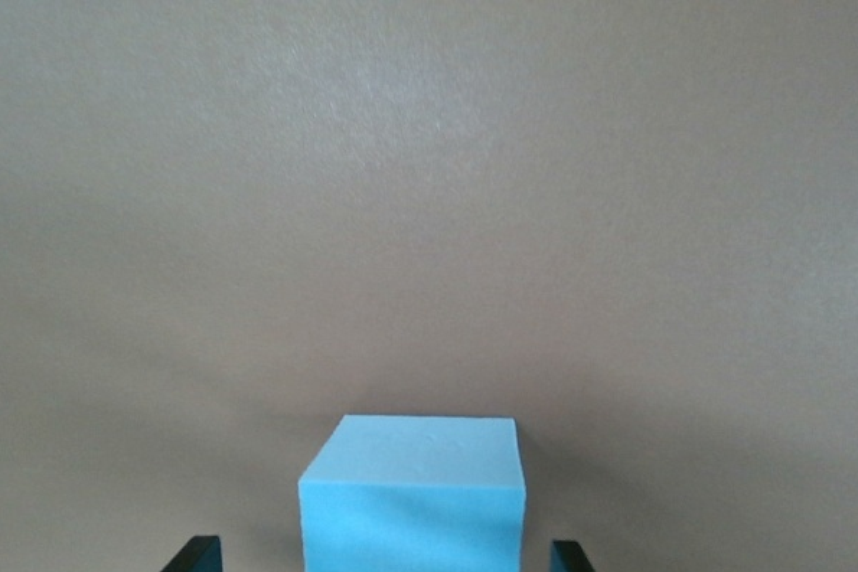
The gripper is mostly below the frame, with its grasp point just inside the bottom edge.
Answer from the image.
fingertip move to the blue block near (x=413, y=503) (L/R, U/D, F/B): 0.007 m to the right / 0.024 m up / 0.023 m back.
